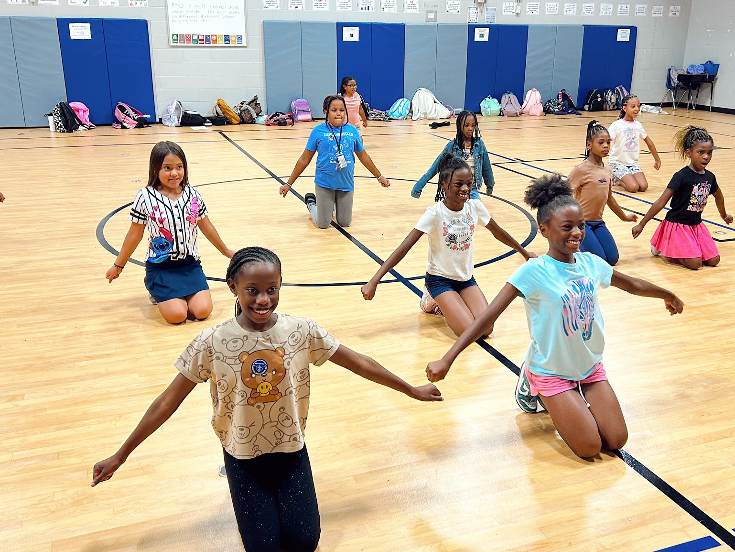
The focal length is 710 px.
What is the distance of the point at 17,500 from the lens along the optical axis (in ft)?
9.28

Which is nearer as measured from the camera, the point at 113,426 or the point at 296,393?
the point at 296,393

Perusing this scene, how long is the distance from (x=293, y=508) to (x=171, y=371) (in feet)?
5.61

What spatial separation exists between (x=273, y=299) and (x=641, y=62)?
58.2ft

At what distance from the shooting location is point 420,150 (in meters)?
11.4

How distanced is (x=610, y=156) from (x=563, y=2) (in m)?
9.27

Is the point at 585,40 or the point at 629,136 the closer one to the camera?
the point at 629,136

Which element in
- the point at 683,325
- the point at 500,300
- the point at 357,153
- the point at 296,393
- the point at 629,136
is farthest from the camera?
the point at 629,136

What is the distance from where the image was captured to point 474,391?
12.3ft

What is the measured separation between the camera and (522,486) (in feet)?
9.59

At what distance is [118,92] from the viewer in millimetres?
13680

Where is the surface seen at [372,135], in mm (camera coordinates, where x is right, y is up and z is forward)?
(86, 2588, 13091)

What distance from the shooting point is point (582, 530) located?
8.68 ft

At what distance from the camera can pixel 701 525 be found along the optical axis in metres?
2.65

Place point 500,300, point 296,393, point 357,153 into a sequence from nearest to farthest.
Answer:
point 296,393 → point 500,300 → point 357,153

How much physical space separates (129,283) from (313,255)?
1495mm

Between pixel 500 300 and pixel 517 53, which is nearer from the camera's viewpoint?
pixel 500 300

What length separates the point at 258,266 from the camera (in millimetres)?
2283

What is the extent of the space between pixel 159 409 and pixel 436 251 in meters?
2.41

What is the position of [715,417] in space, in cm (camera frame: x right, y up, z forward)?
(170, -69, 344)

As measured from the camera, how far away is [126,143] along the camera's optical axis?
39.0 feet

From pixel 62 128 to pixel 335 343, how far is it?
1225 centimetres

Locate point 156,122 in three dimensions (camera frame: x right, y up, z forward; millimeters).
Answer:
(-4184, 3042, 14197)
